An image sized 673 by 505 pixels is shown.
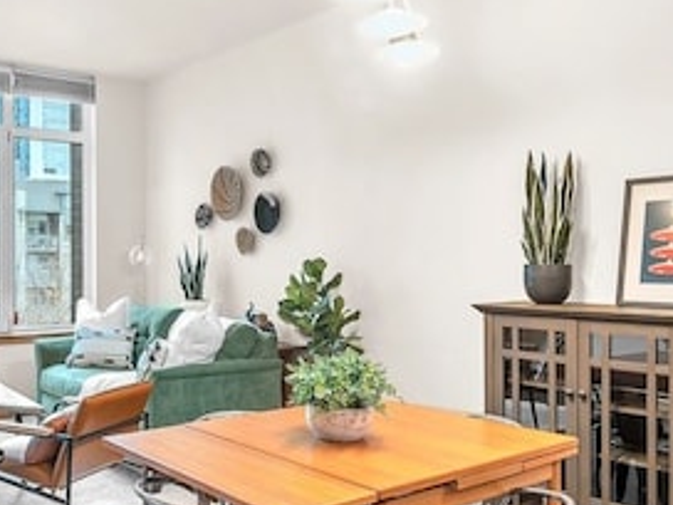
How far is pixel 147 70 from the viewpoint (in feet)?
21.5

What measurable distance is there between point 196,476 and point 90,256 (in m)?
5.02

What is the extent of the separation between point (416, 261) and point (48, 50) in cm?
346

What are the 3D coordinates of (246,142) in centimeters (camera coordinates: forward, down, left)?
(581, -85, 73)

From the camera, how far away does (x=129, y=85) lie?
6.84 meters

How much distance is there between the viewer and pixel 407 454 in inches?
87.3

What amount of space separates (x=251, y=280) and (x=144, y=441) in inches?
136

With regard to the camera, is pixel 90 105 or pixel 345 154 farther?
pixel 90 105

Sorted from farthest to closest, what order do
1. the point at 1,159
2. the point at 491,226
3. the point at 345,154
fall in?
the point at 1,159
the point at 345,154
the point at 491,226

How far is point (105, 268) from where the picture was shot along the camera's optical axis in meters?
6.62

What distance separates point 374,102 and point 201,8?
134 centimetres

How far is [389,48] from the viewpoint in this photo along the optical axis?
2.83 meters

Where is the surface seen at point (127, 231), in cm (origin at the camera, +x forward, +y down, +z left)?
(677, -20, 196)

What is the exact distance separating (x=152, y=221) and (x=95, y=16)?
2.23 metres

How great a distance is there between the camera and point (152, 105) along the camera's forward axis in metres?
6.87

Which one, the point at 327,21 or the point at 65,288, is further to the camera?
the point at 65,288

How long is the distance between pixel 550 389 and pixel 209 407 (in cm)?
216

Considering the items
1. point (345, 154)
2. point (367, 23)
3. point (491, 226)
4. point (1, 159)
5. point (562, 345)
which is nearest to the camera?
point (367, 23)

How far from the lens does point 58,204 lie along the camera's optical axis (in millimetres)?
6483

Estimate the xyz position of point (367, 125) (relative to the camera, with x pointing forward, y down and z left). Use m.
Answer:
(4.88, -0.80, -0.17)

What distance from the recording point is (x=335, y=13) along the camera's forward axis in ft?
16.6

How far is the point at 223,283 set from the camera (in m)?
5.99
